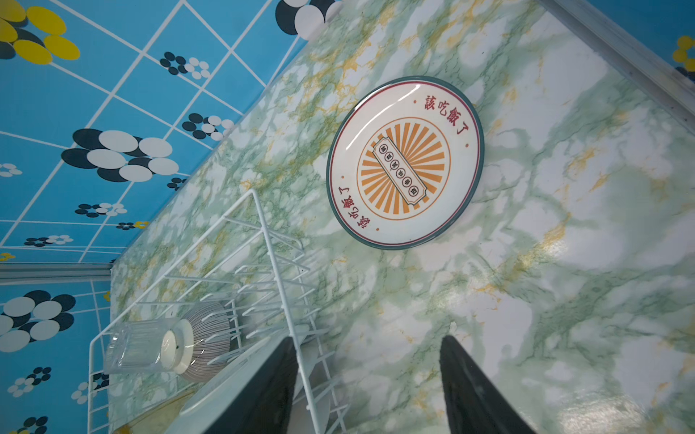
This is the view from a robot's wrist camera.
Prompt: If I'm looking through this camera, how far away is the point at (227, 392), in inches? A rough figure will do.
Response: 8 inches

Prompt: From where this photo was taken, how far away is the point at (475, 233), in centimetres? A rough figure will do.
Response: 25 centimetres

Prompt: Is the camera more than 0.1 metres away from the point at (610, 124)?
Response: yep

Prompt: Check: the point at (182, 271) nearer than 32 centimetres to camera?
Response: nope

